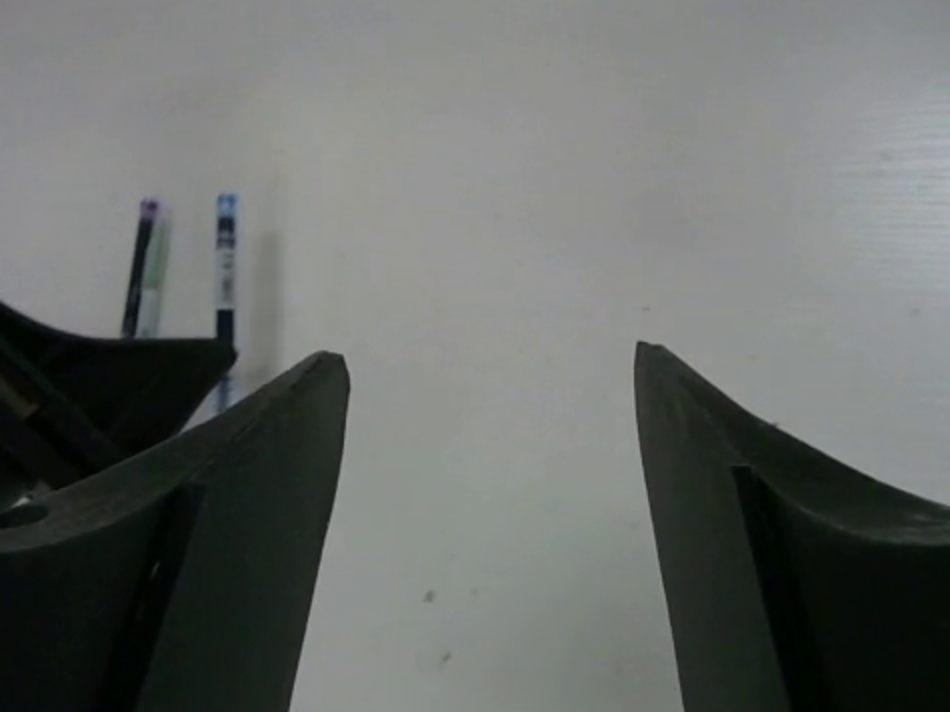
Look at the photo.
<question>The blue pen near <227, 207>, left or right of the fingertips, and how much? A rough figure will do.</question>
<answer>It comes to 0.16 meters to the left.</answer>
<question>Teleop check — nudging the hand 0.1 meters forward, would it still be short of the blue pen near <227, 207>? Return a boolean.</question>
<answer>true</answer>
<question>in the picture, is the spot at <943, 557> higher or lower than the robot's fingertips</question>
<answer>The spot at <943, 557> is lower in the picture.</answer>
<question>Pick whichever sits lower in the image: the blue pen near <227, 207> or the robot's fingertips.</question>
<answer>The robot's fingertips are lower in the image.</answer>
